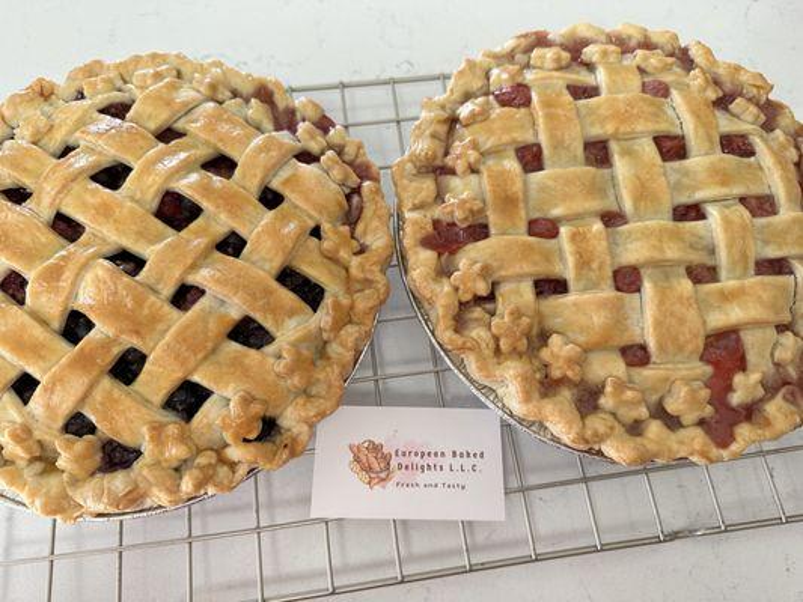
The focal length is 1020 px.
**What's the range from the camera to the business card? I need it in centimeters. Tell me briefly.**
The range from the camera to the business card is 48.4 cm.

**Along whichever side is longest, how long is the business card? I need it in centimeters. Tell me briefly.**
Judging from the image, the business card is about 8.8 cm long.

